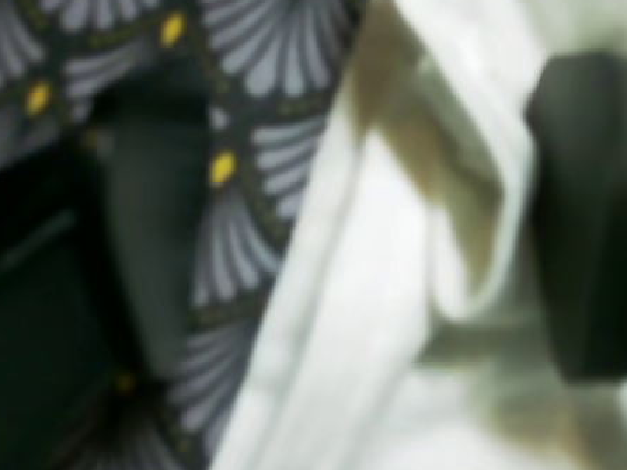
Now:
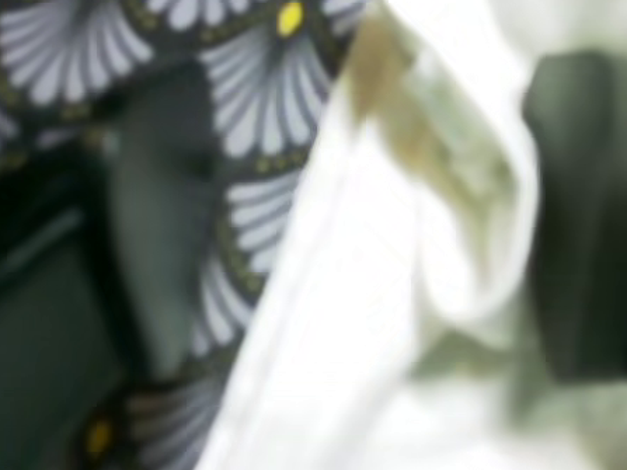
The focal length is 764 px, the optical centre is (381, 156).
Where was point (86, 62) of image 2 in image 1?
out of view
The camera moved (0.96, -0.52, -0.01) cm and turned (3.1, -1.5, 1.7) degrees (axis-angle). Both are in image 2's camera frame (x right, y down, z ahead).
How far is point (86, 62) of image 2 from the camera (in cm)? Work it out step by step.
In image 1: out of view, so can't triangulate
Depth by eye ≈ 13.1 cm
